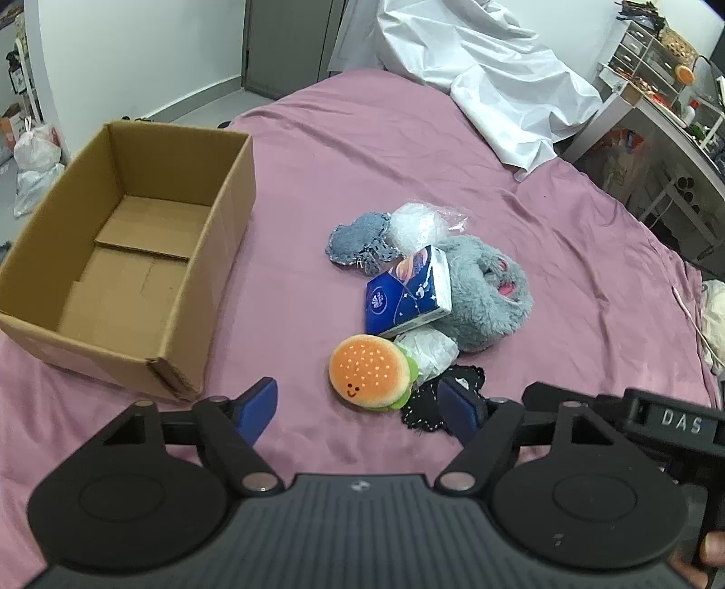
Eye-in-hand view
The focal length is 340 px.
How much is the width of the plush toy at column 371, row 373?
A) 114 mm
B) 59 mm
B) 59 mm
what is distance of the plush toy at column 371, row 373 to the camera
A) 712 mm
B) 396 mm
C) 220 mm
C) 220 mm
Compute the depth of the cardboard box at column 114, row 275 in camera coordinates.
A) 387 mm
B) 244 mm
B) 244 mm
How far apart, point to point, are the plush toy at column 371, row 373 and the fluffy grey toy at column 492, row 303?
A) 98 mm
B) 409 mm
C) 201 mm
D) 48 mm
A) 98 mm
